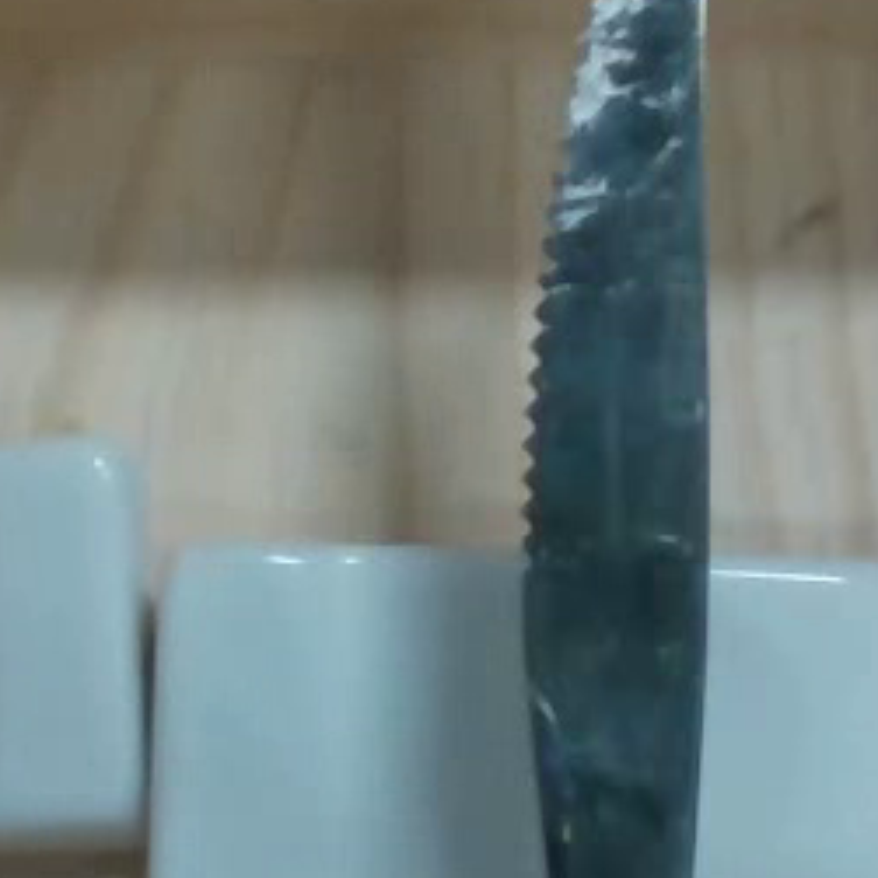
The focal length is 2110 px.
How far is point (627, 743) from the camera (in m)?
0.175
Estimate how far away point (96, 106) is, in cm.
26.5
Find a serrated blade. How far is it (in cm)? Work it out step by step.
Position in the image: (617, 477)
Edges: (531, 529), (705, 534)
Size in pixels = sqrt((705 - 531)^2 + (534 - 529)^2) = 174 px
True size ≈ 1.4 cm
Distance = focal length * true size / size in pixels = 2110 * 1.4 / 174 = 17.0 cm
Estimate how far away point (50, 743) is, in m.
0.231
